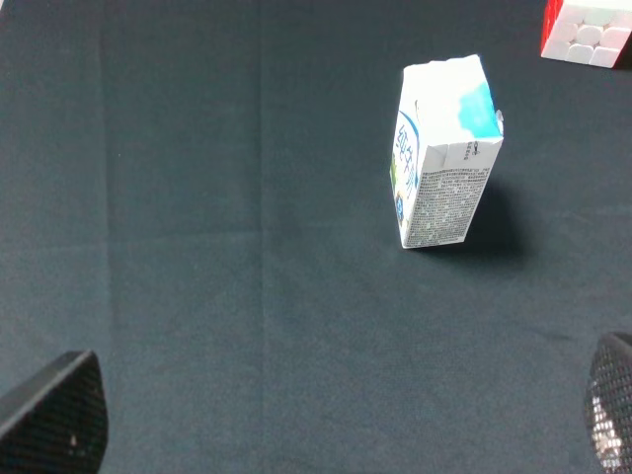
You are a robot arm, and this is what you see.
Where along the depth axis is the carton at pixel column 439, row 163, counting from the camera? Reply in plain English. Along the camera's viewing axis, the carton at pixel column 439, row 163 is 0.327 m out.
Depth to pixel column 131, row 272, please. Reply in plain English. The estimated depth of pixel column 131, row 272 from the camera is 0.403 m.
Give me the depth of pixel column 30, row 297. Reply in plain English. The distance between the lens and pixel column 30, row 297 is 0.396 m.
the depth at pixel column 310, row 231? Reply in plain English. Looking through the camera, pixel column 310, row 231 is about 0.413 m away.
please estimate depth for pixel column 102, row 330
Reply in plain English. Pixel column 102, row 330 lies at roughly 0.382 m from the camera.
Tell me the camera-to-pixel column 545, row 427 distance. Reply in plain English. The depth of pixel column 545, row 427 is 0.342 m.
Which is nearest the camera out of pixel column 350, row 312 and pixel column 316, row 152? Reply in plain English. Comparing pixel column 350, row 312 and pixel column 316, row 152, the smaller distance from the camera belongs to pixel column 350, row 312.
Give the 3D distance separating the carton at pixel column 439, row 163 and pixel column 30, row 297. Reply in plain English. As the crow flies, the carton at pixel column 439, row 163 to pixel column 30, row 297 is 0.275 m.
